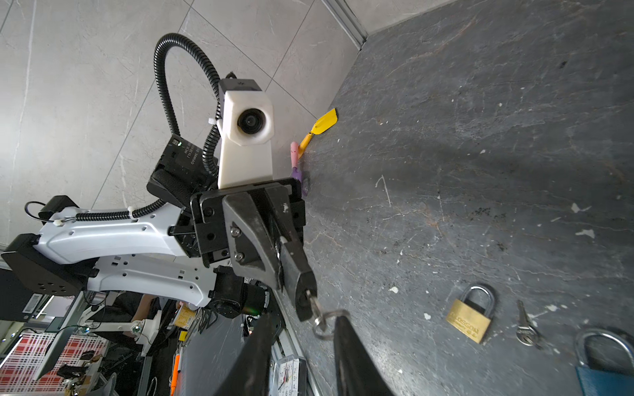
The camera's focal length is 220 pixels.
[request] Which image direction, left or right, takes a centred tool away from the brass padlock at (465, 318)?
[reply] left
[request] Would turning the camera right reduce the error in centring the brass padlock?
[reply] yes
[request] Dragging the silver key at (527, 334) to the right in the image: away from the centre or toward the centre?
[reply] away from the centre
